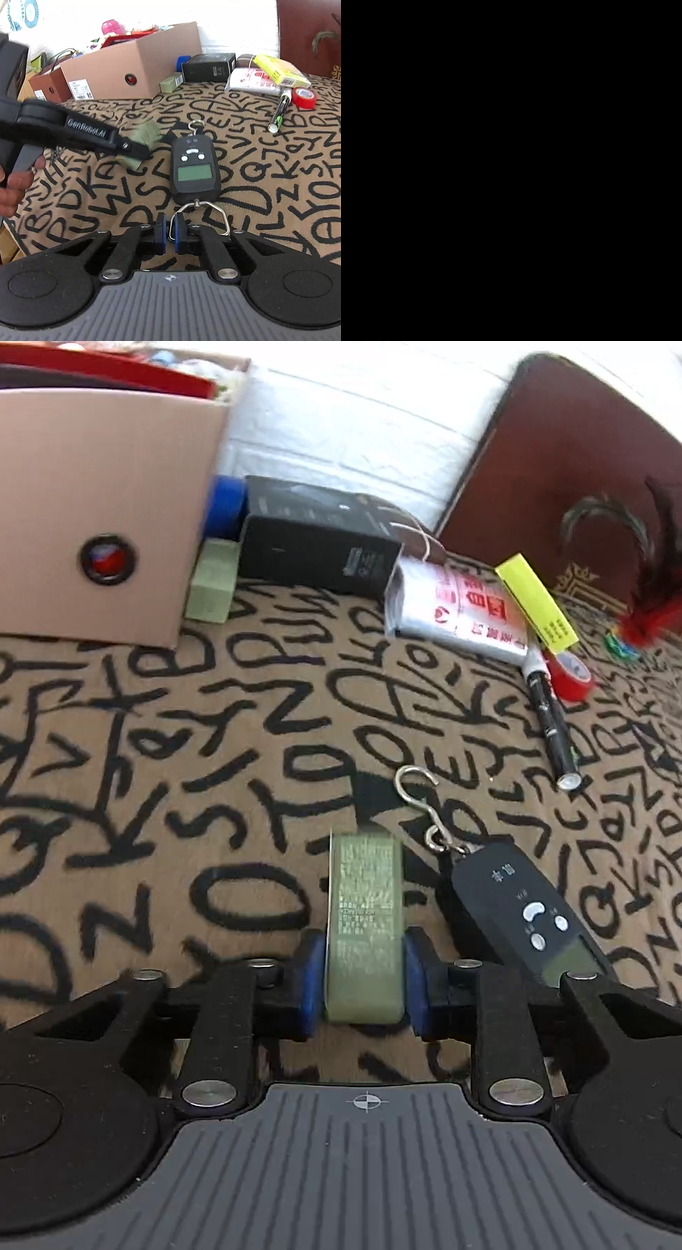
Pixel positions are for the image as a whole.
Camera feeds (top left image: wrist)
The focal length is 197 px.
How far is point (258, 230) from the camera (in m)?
0.151
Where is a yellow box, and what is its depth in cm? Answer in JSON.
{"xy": [281, 69], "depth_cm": 24.9}
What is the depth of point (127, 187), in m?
0.214
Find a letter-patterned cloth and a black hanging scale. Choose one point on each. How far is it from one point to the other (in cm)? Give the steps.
Letter-patterned cloth: at (283, 184), depth ≈ 17.7 cm
Black hanging scale: at (194, 169), depth ≈ 18.7 cm
Offset across the image ≈ 9.4 cm
Depth offset = 18.7 − 17.7 = 1.0 cm
Total distance = √(offset across the image² + depth offset²) = √(9.4² + 1.0²) = 9.5 cm
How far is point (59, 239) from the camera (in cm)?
17.9
